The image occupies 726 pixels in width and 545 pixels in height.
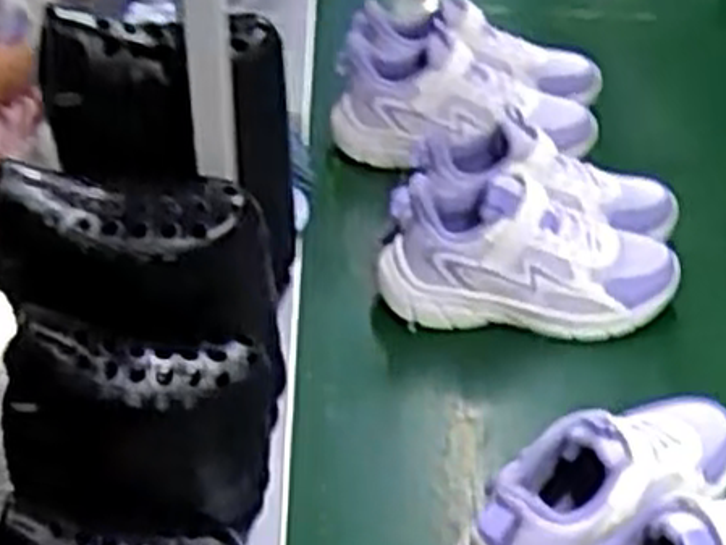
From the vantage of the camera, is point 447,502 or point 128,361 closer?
point 128,361

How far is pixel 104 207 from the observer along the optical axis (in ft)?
2.160

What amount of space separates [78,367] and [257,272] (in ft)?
0.369

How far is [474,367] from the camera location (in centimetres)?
91.6

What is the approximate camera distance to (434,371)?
0.918 metres

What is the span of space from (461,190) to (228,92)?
0.694 ft

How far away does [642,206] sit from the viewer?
968 millimetres

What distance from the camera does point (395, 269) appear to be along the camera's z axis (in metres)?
0.933

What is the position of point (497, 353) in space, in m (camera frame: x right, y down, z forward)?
(0.110, 0.066, 0.916)

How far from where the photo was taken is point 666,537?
0.627 metres

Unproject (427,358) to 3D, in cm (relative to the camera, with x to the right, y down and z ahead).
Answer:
(5.4, 7.0, 91.9)

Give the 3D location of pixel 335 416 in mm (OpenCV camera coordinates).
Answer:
(-19, 108, 860)

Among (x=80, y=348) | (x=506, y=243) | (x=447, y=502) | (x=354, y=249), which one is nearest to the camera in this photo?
(x=80, y=348)

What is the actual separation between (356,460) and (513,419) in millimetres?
158

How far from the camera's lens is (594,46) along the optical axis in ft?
4.406

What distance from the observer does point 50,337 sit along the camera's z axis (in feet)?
2.042

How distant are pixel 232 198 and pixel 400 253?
0.272 m

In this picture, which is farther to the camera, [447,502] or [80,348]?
[447,502]

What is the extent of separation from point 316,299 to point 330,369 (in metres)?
0.073

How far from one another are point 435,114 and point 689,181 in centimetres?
25.3

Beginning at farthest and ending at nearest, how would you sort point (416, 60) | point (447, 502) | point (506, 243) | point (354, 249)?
point (416, 60)
point (354, 249)
point (506, 243)
point (447, 502)

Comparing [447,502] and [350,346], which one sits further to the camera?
[350,346]

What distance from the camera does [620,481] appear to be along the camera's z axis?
26.54 inches
